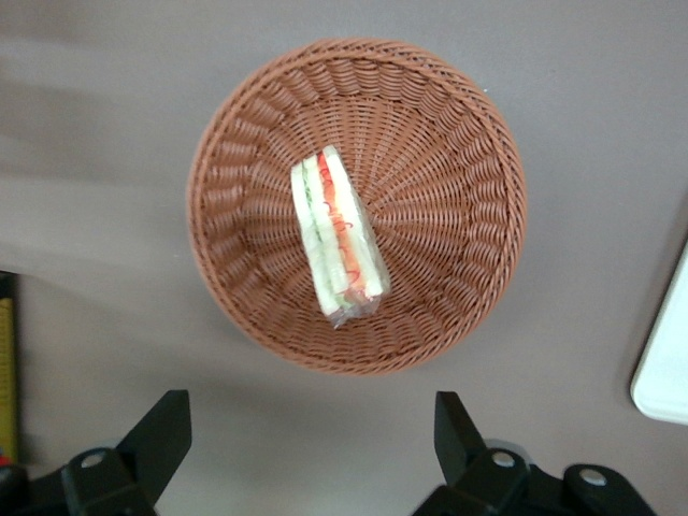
Would a 20 centimeters slot accommodate the basket at column 462, row 270 widthwise? Answer yes or no. no
From where this photo was taken, how far away is the sandwich at column 338, row 242? 32 centimeters
